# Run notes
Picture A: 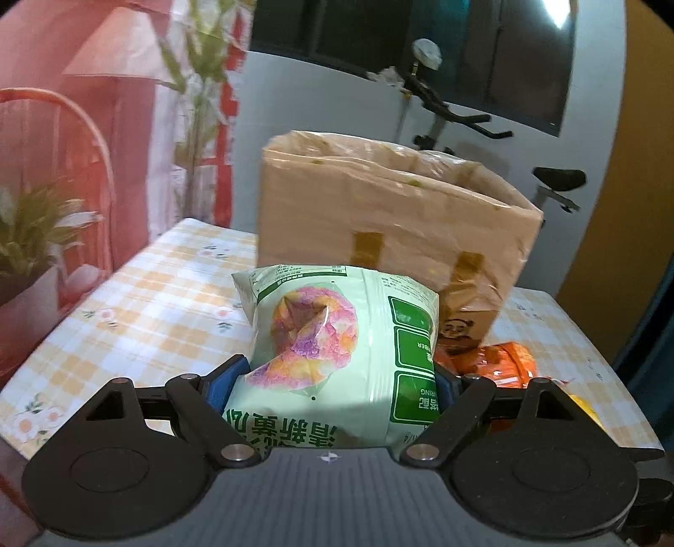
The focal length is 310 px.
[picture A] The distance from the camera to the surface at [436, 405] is 10.6 centimeters.
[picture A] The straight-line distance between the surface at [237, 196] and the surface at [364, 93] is 85.8 centimeters.
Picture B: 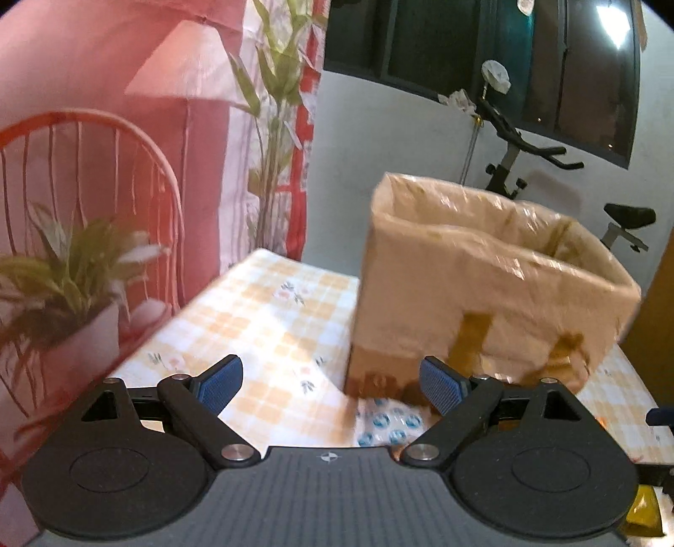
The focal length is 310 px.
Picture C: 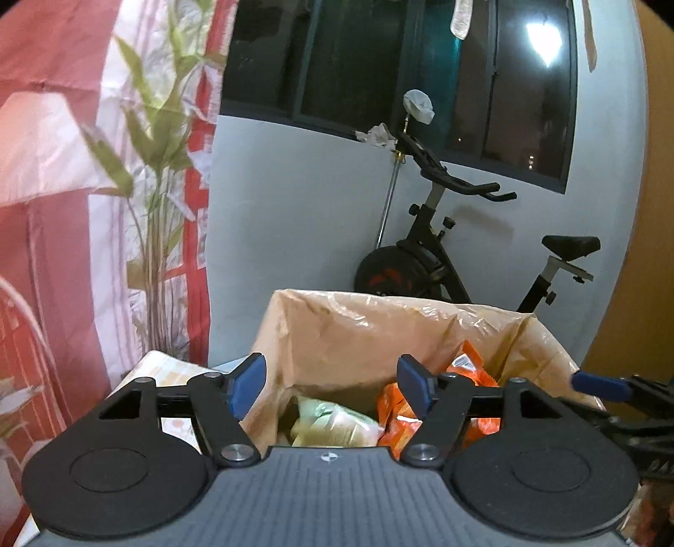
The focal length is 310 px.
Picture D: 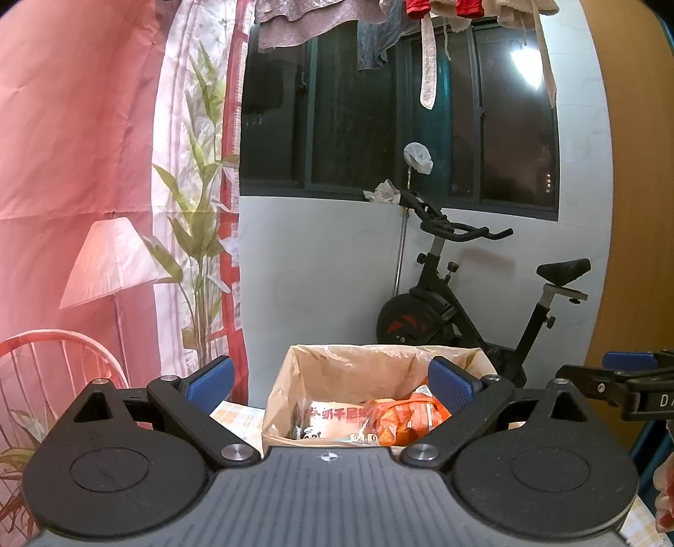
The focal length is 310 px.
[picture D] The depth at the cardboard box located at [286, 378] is 40.0 centimeters.
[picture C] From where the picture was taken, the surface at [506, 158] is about 130.6 centimeters away.
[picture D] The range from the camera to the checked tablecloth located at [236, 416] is 63.2 centimeters.
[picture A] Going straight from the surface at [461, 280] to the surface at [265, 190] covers 22.4 centimeters.
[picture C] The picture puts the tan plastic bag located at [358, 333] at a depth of 31.5 centimeters.
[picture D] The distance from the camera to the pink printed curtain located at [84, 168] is 32.8 centimeters.
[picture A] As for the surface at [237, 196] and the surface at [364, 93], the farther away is the surface at [364, 93].
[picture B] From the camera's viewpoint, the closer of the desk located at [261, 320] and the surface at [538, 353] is the surface at [538, 353].
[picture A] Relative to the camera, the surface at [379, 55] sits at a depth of 145.6 centimeters.
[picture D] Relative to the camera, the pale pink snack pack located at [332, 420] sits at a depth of 35.4 centimeters.
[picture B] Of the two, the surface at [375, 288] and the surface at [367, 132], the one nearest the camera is the surface at [375, 288].
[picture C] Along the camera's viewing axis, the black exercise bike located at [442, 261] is 128.3 centimeters out.
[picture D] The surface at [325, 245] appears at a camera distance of 149.1 centimeters.
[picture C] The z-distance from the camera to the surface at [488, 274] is 136.1 centimeters.
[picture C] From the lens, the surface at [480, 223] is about 136.7 centimeters away.
